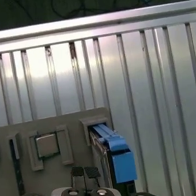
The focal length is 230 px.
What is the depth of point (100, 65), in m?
0.383
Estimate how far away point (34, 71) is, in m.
0.375
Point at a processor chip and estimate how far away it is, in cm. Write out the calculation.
Pixel: (47, 145)
Edges: (45, 134), (49, 156)
Span in the image = sqrt((49 - 45)^2 + (156 - 134)^2) = 22 px
Physical span ≈ 3.4 cm
Depth = focal length * physical span / span in the image = 230 * 3.4 / 22 = 35.5 cm
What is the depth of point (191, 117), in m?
0.383
